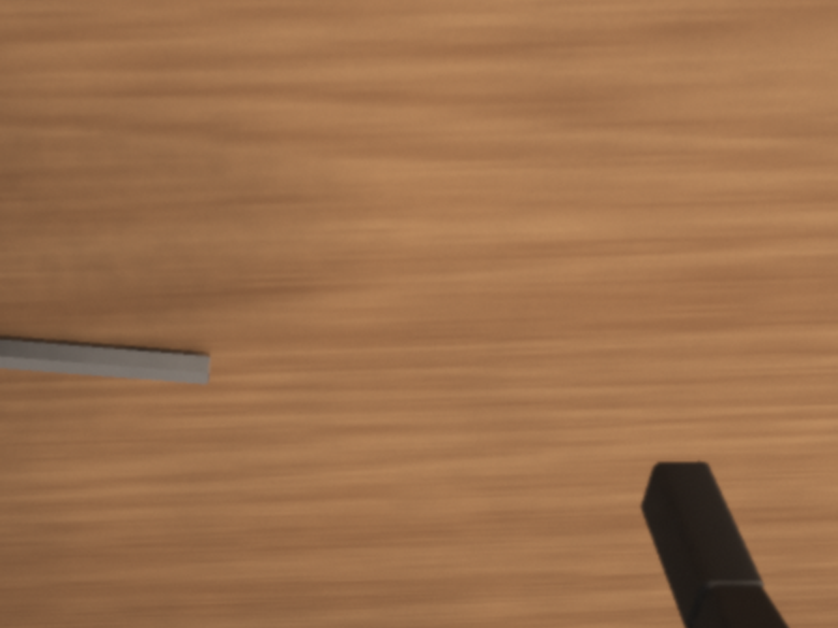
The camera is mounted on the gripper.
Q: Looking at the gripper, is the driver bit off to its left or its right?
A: left
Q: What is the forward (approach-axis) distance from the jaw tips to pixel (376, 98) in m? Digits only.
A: 0.072
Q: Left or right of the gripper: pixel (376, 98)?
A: right
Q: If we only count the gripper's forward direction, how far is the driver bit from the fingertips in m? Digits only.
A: 0.066
